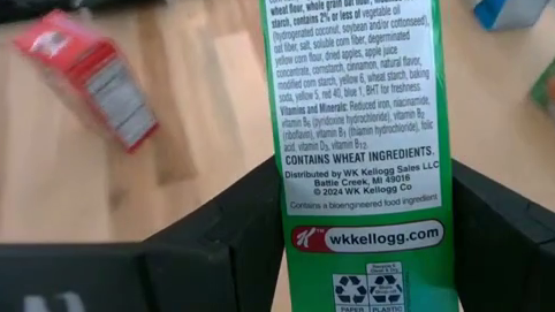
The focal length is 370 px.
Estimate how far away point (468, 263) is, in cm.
8.2
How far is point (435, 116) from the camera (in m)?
0.082
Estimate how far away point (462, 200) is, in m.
0.084
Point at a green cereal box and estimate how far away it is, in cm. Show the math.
Location: (352, 105)
Edge pixels: (274, 142), (446, 126)
Apparent size = sqrt((446 - 274)**2 + (142 - 126)**2) = 173 px
True size ~ 3.9 cm
Depth = focal length * true size / apparent size = 370 * 3.9 / 173 = 8.3 cm
